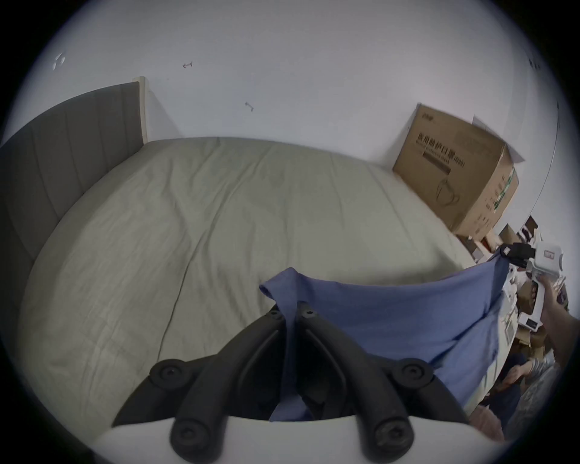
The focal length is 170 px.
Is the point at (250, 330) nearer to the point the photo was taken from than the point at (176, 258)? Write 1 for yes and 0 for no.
1
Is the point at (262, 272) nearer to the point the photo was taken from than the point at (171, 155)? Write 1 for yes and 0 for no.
1
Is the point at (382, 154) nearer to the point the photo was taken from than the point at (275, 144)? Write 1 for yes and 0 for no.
0
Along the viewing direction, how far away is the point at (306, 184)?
Around 49.4 centimetres
